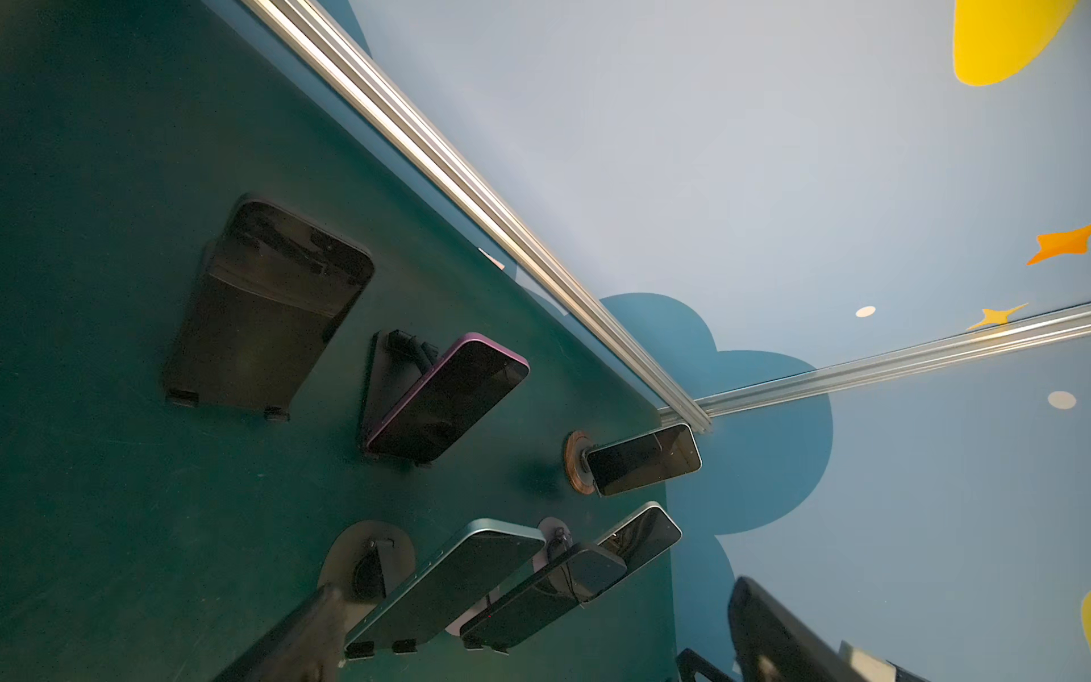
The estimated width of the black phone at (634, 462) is 0.07 meters.
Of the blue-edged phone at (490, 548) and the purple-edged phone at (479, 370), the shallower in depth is the blue-edged phone.
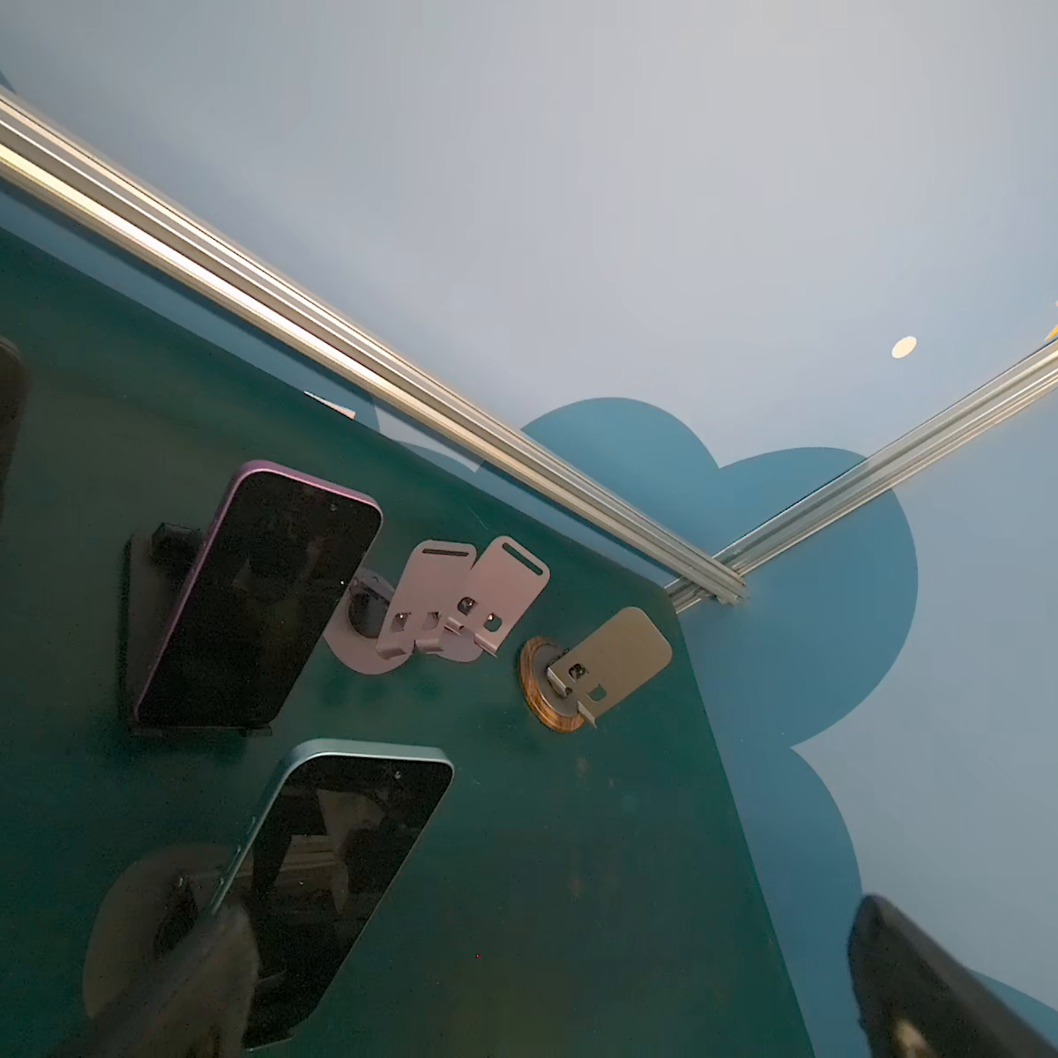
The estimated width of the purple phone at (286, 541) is 0.07 meters.
